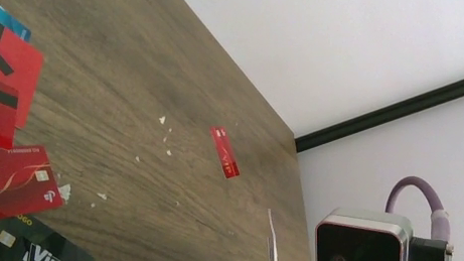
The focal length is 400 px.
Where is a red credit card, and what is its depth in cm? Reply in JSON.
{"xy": [0, 183], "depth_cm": 28.7}
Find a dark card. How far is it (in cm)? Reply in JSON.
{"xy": [26, 254], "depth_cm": 29.0}
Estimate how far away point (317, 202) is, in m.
0.987
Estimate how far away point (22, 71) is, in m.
0.333
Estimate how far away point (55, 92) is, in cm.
36.1
